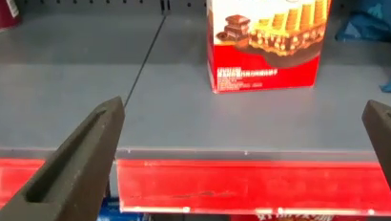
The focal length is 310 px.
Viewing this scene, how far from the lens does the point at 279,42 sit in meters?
0.30

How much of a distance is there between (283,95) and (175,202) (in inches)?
5.99

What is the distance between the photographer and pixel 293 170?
10.18 inches

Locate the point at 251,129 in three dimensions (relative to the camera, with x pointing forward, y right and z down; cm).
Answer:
(28.3, 5.3, 1.8)

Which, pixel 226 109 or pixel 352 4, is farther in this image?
pixel 352 4

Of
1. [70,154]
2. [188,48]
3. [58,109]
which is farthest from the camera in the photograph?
[188,48]

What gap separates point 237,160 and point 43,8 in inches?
16.88

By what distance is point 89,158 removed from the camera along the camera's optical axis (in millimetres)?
90

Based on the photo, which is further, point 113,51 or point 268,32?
point 113,51

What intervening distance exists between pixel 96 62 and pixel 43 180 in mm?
323

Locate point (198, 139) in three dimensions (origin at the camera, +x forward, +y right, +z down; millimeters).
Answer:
(278, 4, 25)

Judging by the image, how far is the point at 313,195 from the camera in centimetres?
26.1

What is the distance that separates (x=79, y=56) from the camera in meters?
0.40

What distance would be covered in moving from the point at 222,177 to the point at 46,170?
0.20 m

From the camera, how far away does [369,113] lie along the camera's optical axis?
0.365ft

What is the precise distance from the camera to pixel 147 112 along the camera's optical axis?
1.018 ft

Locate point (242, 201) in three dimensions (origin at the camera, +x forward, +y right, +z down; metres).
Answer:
(0.271, 0.042, 0.080)

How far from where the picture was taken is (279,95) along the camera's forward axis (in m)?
0.32

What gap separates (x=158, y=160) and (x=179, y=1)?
31.2 centimetres

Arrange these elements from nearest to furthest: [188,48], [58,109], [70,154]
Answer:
1. [70,154]
2. [58,109]
3. [188,48]

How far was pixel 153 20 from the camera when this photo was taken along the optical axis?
0.46m

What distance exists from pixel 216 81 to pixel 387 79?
18.8 centimetres
